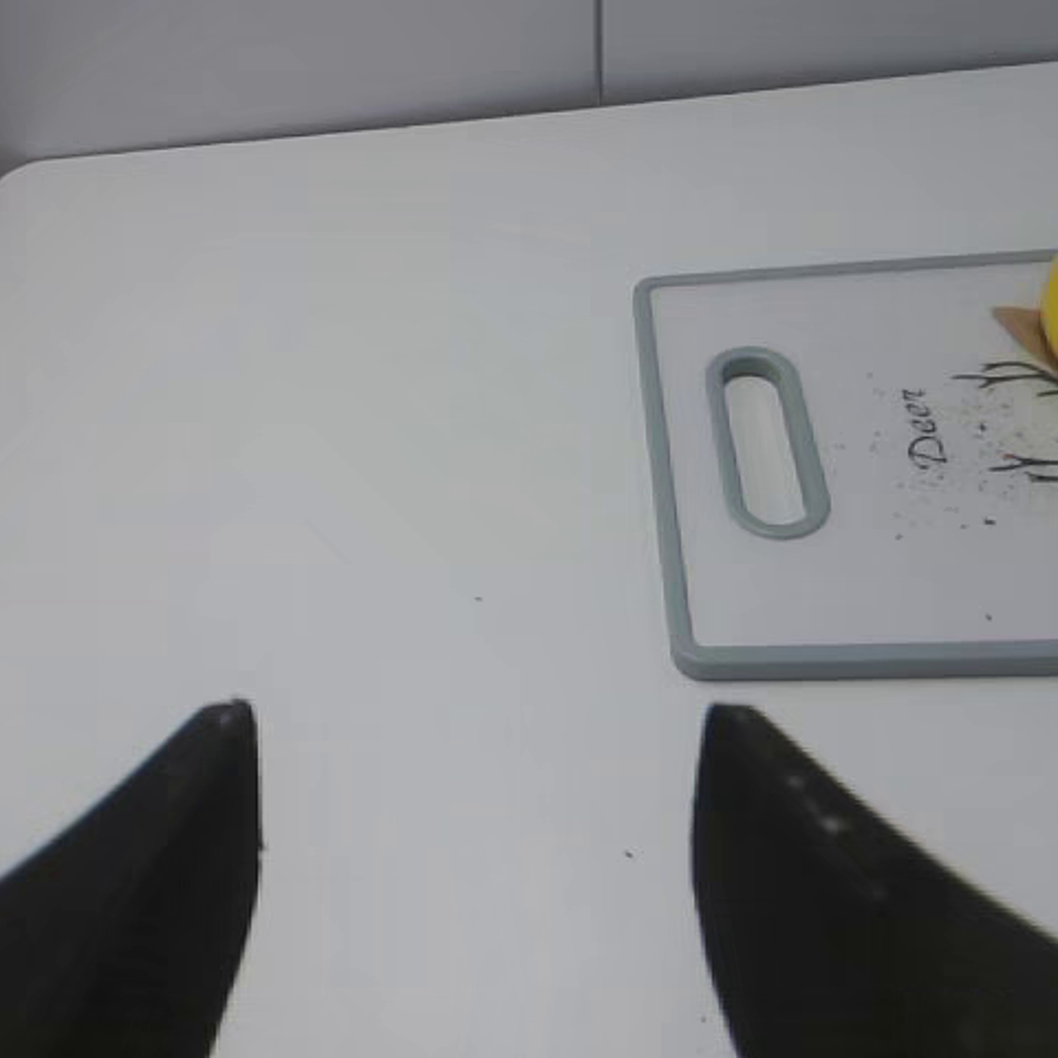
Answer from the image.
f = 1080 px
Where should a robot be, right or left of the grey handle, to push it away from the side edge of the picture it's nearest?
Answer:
right
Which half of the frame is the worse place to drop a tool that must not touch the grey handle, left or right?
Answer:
right
